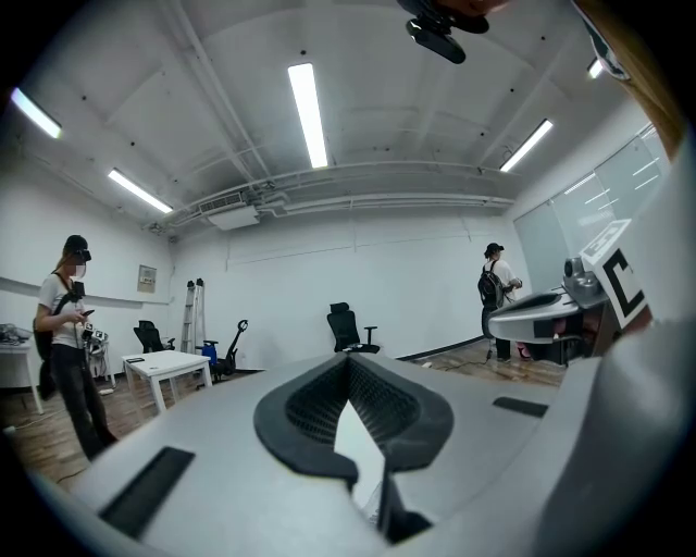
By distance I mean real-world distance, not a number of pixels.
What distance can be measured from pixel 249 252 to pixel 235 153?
1.795 meters

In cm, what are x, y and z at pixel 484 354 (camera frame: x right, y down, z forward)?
(225.5, 128.1, 203.6)

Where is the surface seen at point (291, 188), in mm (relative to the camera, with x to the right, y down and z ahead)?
(-904, -1473, 2532)

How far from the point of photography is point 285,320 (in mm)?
2710

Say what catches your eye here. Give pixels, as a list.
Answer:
- person (66, 337)

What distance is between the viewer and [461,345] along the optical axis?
2.582 meters

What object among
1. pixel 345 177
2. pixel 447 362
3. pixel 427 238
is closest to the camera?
pixel 447 362

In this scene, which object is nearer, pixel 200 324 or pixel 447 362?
pixel 447 362

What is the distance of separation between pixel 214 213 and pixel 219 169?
76.1cm

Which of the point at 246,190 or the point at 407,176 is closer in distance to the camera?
the point at 246,190

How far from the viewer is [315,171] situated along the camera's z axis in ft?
8.448

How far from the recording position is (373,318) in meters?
2.714

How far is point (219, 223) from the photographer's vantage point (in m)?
2.519

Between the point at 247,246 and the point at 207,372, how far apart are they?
98.70 inches

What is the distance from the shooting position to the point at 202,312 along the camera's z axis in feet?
8.815

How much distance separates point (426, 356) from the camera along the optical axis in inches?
100.38

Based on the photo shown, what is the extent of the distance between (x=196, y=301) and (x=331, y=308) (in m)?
2.734

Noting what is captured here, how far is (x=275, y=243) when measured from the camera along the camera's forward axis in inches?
117.39
